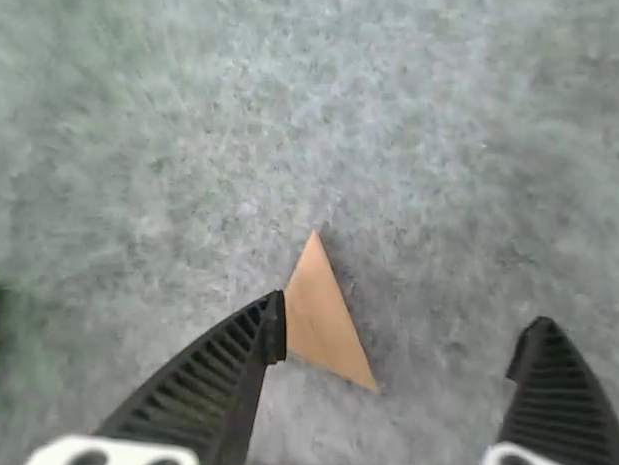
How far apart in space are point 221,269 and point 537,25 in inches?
4.87

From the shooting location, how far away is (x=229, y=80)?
148mm

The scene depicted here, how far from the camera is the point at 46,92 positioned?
0.502 feet

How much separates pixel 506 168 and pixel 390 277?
4.8 centimetres

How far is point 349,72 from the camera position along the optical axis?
0.145 meters

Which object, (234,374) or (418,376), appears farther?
(418,376)

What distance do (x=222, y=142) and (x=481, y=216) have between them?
8.4cm

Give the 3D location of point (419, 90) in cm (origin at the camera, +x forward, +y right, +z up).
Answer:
(14.2, 3.4, 4.4)

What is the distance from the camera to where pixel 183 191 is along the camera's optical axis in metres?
0.145

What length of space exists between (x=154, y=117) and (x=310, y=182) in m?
0.056

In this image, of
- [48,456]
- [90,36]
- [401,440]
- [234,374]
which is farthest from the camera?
[90,36]

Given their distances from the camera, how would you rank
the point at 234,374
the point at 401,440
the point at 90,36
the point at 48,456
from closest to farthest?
the point at 48,456 < the point at 234,374 < the point at 401,440 < the point at 90,36

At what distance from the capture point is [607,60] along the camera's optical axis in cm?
13.8

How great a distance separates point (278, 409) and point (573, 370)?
0.080 m

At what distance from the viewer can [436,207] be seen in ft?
0.454

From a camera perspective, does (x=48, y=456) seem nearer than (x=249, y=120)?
Yes

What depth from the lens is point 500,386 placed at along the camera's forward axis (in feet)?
0.432

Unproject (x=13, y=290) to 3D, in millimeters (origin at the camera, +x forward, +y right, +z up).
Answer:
(146, -95, -19)

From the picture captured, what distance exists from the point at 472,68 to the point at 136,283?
125 mm

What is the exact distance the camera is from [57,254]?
0.147m

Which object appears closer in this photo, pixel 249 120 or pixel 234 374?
pixel 234 374

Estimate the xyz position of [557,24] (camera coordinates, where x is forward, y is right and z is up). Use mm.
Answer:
(140, 76, 64)

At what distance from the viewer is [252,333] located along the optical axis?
11.0 cm
